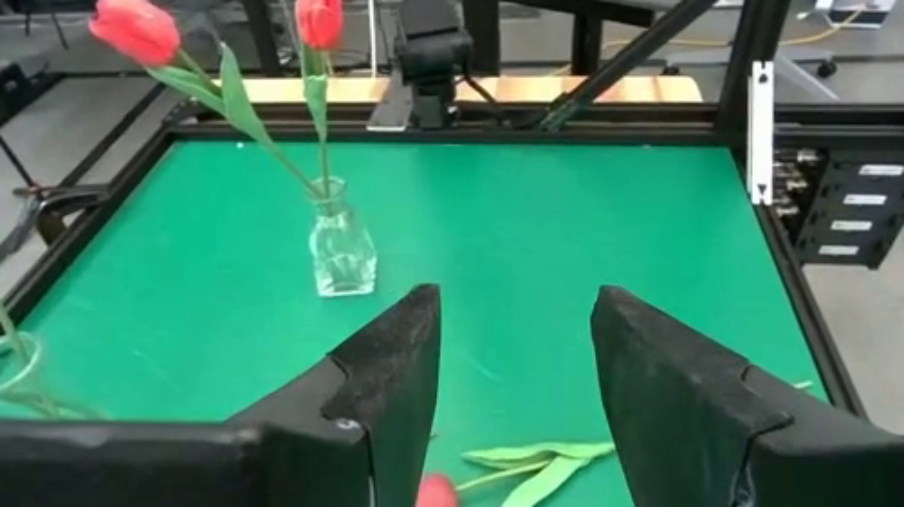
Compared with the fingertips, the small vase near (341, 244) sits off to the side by 11.2 cm left.
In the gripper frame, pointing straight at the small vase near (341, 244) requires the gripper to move down.
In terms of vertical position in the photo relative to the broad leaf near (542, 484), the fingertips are further up.
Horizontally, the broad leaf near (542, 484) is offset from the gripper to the right.
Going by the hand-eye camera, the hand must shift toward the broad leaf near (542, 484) down.
